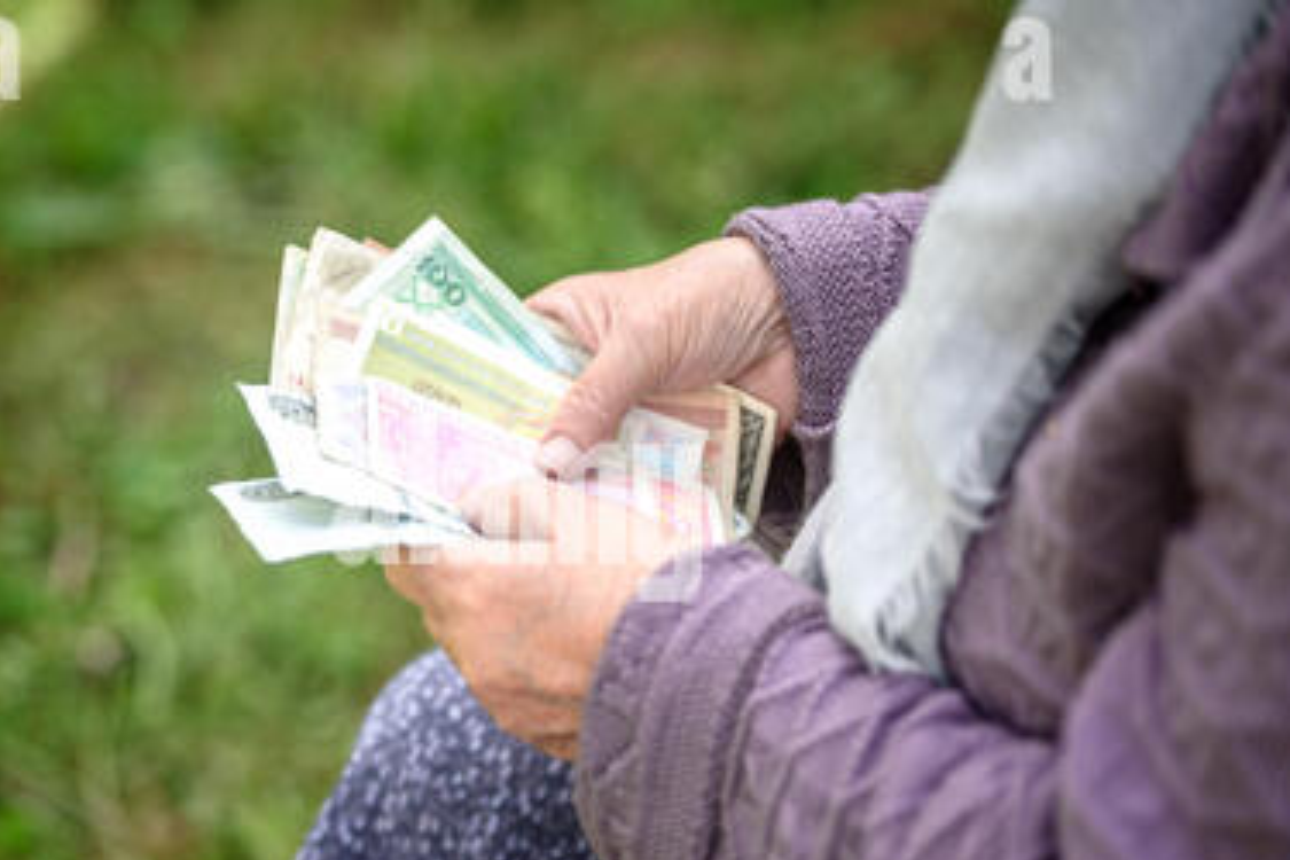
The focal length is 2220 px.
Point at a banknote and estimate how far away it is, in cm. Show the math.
Pixel: (318, 524)
Endpoints: (211, 493), (466, 538)
Span in the image = √((466 - 211)² + (538 - 493)²) = 259 px
Physical span ≈ 8.6 cm
Depth = focal length × physical span / span in the image = 2220 × 8.6 / 259 = 73.7 cm
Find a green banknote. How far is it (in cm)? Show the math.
Pixel: (462, 297)
Endpoints: (387, 259), (583, 359)
Span in the image = √((583 - 387)² + (359 - 259)²) = 220 px
Physical span ≈ 8.2 cm
Depth = focal length × physical span / span in the image = 2220 × 8.2 / 220 = 82.7 cm
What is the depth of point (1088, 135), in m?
0.581
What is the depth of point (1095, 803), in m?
0.547
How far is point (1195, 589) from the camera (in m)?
0.535
